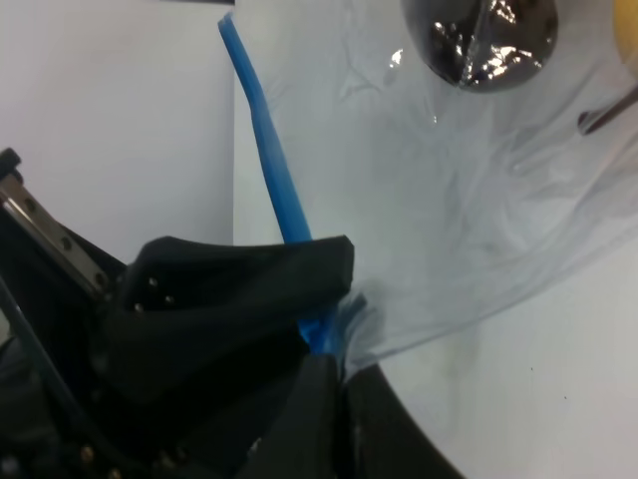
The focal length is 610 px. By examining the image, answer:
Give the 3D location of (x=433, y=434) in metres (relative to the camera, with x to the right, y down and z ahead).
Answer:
(0.065, 0.112, 0.353)

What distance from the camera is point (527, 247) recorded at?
272mm

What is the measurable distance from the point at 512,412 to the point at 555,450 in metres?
0.03

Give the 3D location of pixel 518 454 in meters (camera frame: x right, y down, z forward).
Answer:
(0.093, 0.101, 0.288)

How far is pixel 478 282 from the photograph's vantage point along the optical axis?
30.3cm

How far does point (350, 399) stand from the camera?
3.82 inches

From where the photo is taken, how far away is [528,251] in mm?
271

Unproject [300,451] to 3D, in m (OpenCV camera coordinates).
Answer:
(-0.003, 0.028, 0.082)

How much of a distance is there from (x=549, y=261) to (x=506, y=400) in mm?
76

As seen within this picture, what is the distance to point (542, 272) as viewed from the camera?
0.860 ft

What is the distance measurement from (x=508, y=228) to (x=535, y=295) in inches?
1.37

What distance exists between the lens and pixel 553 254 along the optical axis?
257mm

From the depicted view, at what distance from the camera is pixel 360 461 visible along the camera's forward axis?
3.32 inches

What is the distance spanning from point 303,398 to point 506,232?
210mm

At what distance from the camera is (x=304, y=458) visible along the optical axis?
0.08m

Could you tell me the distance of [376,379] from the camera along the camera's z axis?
0.10m
